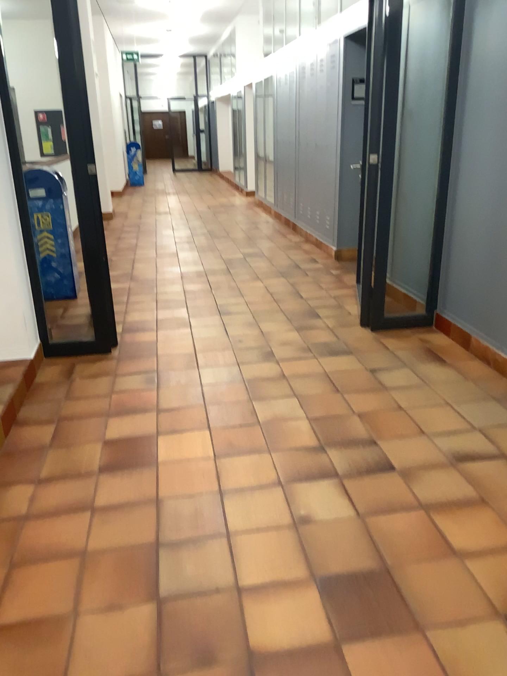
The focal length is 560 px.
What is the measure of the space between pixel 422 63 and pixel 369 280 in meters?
1.43

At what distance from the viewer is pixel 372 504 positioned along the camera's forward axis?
2170 millimetres

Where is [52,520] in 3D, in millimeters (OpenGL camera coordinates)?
(-758, -720, -2133)

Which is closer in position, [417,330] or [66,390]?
[66,390]

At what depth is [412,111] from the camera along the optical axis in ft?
12.4

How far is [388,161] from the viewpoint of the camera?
11.6 feet

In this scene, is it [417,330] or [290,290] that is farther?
[290,290]

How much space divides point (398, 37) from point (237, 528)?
2.91 metres

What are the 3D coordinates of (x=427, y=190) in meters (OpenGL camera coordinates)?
(1.23, 0.98, -3.93)

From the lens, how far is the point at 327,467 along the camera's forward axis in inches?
95.0

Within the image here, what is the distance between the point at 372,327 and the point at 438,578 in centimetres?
226

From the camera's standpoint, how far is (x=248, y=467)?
2426 mm

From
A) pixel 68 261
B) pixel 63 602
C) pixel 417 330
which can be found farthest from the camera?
pixel 68 261

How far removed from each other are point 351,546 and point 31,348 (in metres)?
2.25

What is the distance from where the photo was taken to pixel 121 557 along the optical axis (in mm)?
1929

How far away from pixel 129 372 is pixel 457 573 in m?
2.19

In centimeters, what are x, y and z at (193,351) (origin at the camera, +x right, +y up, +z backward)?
(-39, -14, -371)

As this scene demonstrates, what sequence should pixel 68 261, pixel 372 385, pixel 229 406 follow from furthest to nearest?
pixel 68 261
pixel 372 385
pixel 229 406

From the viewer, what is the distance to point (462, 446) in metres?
2.54

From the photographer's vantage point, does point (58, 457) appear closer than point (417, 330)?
Yes

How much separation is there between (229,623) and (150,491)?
743 mm

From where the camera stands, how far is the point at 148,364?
3521 millimetres

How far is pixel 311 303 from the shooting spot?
4621 millimetres
